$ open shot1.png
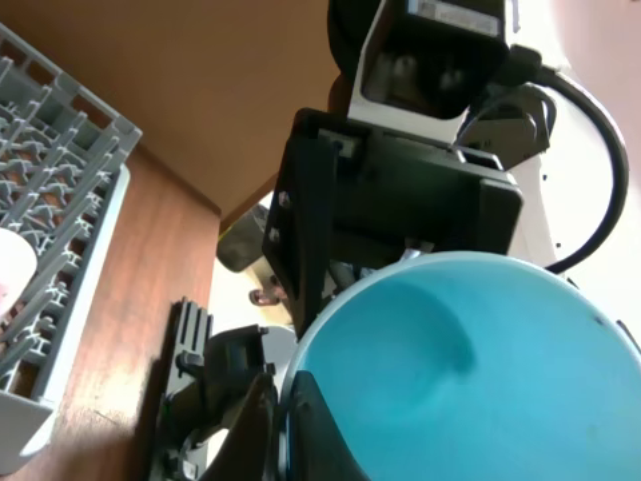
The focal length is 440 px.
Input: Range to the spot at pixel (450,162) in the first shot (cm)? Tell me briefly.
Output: About 19.7 cm.
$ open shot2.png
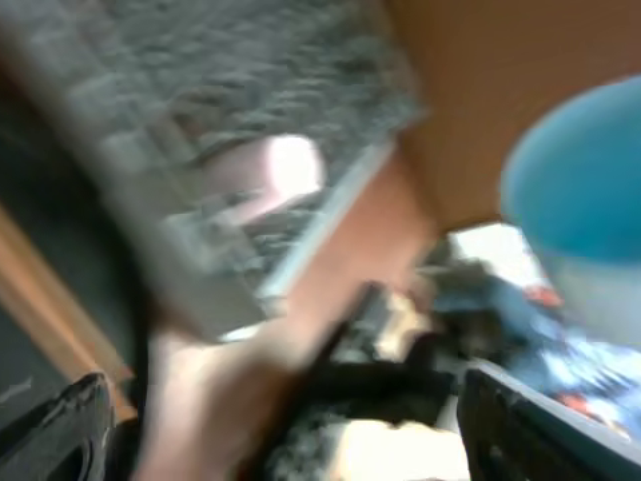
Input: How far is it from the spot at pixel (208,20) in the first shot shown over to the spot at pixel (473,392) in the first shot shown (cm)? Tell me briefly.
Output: Approximately 70.4 cm.
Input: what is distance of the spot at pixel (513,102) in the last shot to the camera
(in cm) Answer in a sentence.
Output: The depth is 73.1 cm.
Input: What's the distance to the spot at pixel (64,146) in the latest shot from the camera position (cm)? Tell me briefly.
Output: Approximately 31.7 cm.
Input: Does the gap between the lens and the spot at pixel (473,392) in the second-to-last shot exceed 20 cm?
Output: no
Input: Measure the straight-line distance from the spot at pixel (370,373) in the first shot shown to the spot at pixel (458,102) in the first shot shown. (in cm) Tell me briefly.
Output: Around 11.5 cm.
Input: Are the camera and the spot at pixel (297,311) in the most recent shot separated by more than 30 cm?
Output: yes
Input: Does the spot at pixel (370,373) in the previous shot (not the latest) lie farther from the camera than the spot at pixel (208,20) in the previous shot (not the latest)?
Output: no
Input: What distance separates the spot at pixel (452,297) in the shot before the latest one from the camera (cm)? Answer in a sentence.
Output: I'd say 13.7 cm.
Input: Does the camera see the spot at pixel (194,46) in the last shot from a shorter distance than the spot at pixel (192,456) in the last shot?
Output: no
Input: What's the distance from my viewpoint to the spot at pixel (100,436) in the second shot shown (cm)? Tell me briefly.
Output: 8.8 cm.
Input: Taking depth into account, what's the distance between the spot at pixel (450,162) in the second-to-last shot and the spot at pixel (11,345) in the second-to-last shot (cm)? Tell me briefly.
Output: Just about 43.4 cm.
